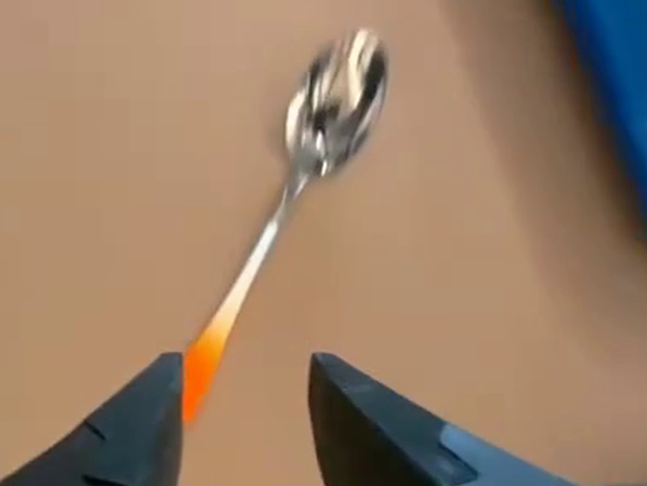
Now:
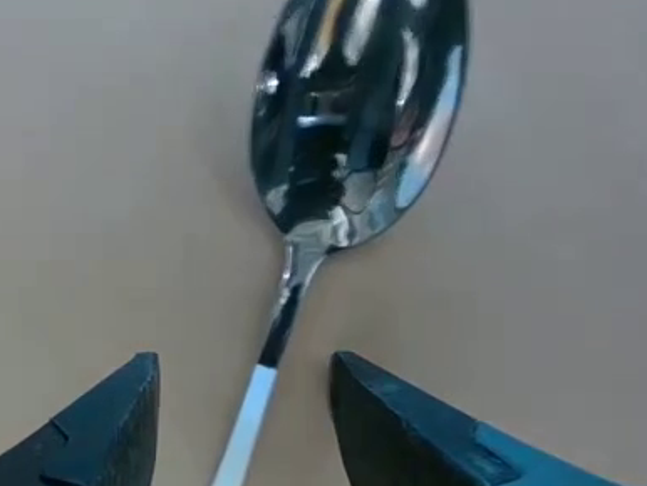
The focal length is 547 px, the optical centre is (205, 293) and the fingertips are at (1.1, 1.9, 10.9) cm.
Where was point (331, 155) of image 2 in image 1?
[325, 116]
